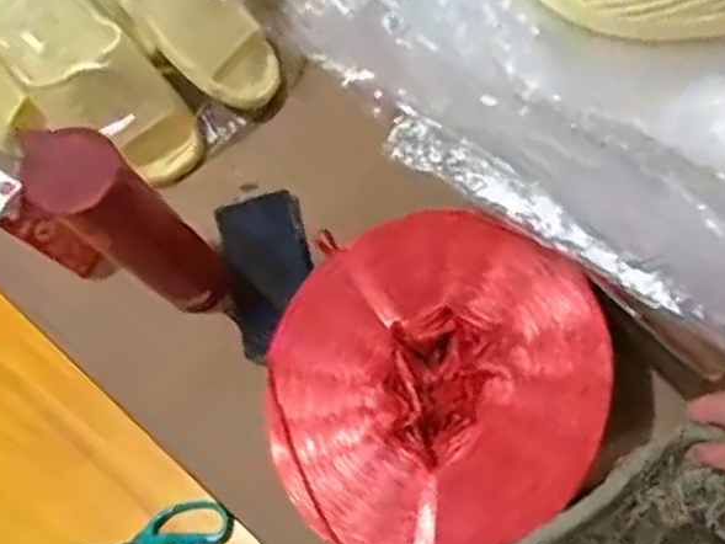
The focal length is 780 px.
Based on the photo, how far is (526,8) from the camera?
0.48m

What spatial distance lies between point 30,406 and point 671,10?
26.83 inches

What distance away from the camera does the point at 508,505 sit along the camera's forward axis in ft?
1.82

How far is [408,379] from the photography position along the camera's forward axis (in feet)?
2.01

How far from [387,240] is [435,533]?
0.23 meters

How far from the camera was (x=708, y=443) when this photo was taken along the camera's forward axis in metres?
0.55

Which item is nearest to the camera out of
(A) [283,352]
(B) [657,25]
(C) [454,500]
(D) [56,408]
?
(B) [657,25]

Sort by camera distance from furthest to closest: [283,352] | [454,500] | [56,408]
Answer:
[56,408]
[283,352]
[454,500]

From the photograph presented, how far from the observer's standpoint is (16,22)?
78.4 centimetres

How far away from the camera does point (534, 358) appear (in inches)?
22.98

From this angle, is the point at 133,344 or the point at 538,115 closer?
the point at 538,115

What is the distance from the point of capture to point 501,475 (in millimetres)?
562

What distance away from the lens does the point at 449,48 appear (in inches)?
18.73

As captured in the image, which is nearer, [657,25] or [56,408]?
[657,25]

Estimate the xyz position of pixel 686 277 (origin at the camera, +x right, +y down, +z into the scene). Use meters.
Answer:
(0.200, 0.003, 0.456)

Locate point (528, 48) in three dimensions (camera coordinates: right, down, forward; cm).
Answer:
(9.9, -12.7, 46.3)

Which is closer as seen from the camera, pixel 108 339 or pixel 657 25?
pixel 657 25

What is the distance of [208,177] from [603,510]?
52.5cm

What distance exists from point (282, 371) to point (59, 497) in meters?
0.31

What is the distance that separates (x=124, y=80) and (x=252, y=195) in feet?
0.48

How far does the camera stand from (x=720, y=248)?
44.2 cm

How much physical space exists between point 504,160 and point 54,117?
0.46 metres

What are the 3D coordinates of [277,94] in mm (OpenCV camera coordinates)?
(-77, -173, 848)
